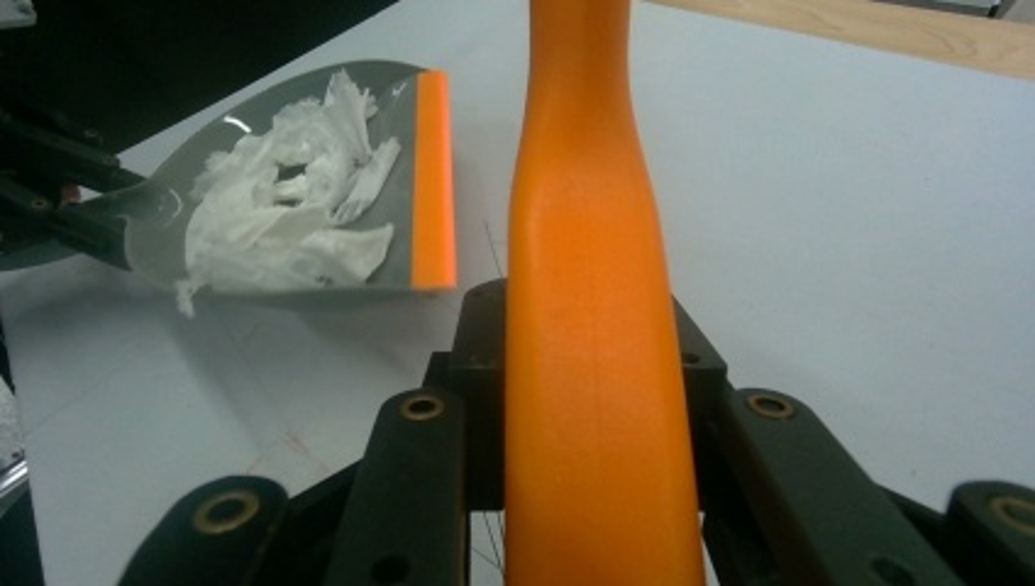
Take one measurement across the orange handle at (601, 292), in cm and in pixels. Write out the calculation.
True size ≈ 2.3 cm
Edges: (508, 292), (667, 292)
Size in the image = 667 - 508 = 159 px
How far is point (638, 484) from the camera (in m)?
0.065
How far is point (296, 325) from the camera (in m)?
0.277
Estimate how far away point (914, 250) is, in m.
0.232
